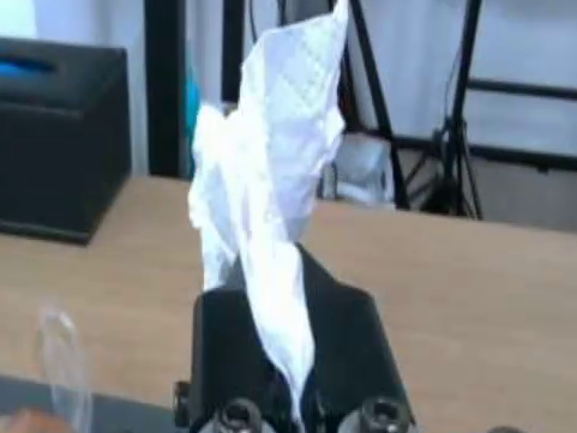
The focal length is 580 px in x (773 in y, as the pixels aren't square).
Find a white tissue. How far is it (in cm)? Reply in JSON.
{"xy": [260, 160], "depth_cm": 12.1}
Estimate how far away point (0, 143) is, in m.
0.45
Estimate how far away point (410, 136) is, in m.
2.76
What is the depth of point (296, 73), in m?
0.13
